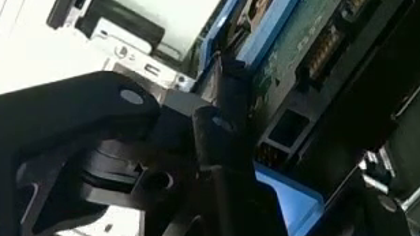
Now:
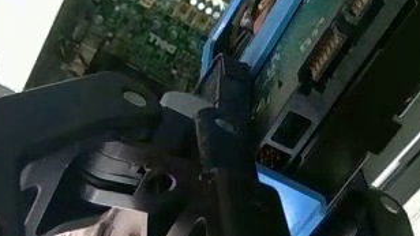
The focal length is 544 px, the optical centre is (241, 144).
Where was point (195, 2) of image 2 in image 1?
out of view
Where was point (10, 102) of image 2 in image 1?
on the gripper
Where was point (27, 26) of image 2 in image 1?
out of view
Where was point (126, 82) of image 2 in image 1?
on the gripper
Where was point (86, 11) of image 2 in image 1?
out of view
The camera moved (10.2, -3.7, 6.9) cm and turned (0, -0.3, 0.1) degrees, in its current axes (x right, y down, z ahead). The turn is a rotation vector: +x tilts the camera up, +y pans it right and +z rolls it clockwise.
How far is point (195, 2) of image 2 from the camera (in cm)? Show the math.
Same point in image 1: out of view, so can't triangulate
Depth ~ 45.1 cm
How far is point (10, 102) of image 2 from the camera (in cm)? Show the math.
Same point in image 1: it moves with the camera, so can't triangulate
Depth ~ 9.0 cm
